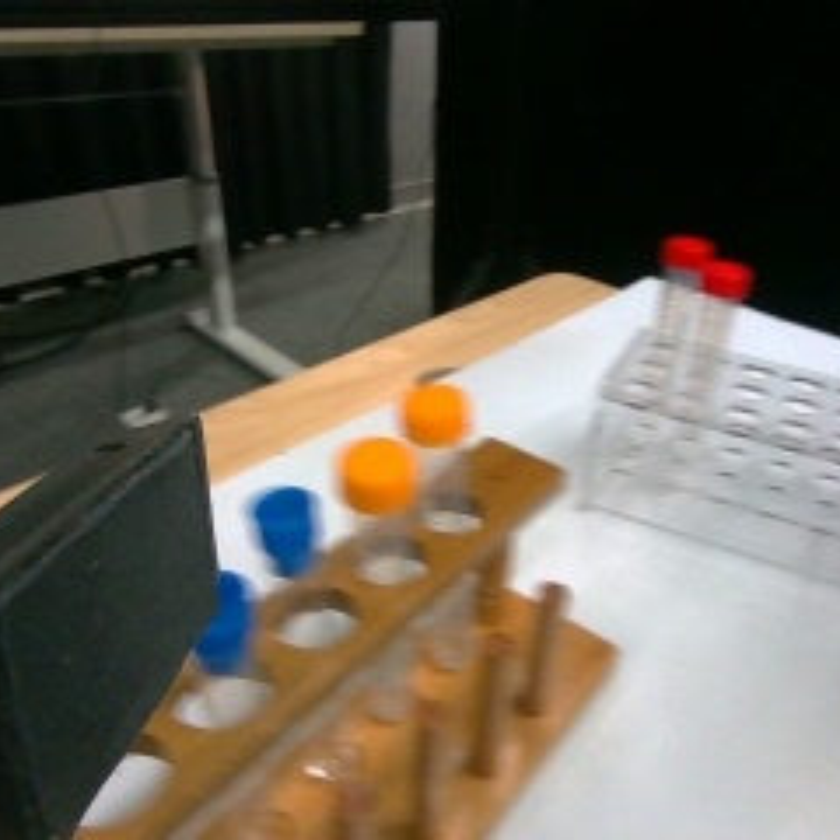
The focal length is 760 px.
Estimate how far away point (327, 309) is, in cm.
208.2
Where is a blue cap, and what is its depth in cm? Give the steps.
Location: (285, 512)
Endpoints: (285, 488), (285, 575)
Span in the image = 575 - 488 = 87 px
Physical span ≈ 2.2 cm
Distance = focal length × physical span / span in the image = 760 × 2.2 / 87 = 19.2 cm
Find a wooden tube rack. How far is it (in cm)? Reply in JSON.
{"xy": [232, 764], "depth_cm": 17.0}
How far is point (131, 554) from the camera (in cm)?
7.2
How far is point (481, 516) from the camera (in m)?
0.254
